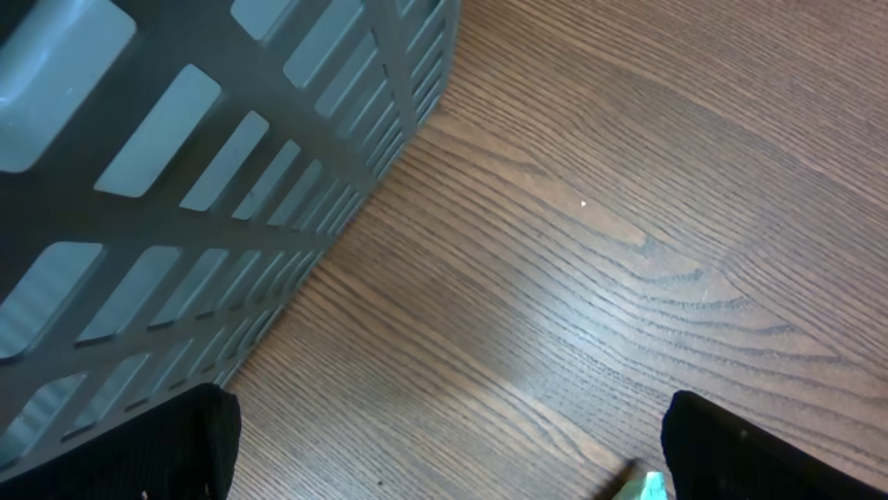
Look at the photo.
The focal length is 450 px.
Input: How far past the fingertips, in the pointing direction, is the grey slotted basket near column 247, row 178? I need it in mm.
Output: ~59 mm
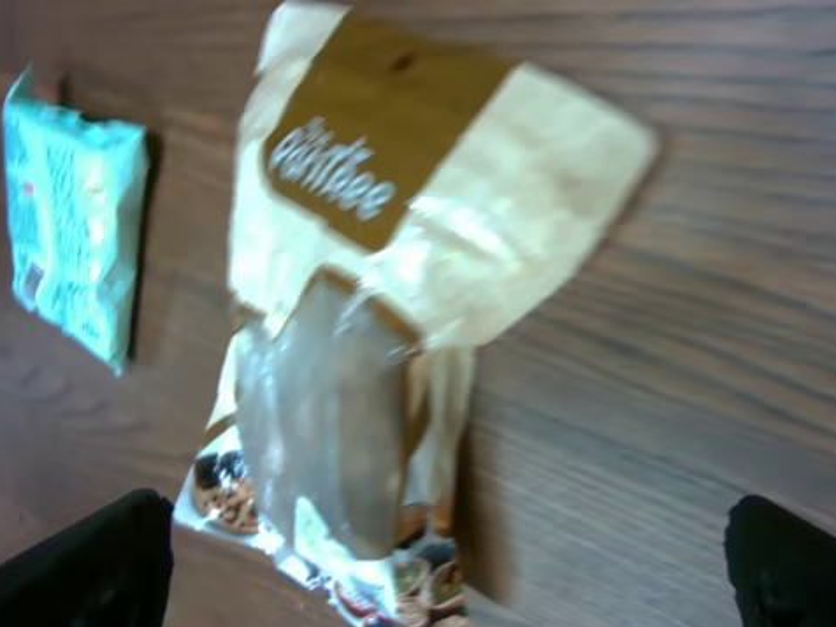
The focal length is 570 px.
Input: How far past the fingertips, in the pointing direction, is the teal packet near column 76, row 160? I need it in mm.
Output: ~171 mm
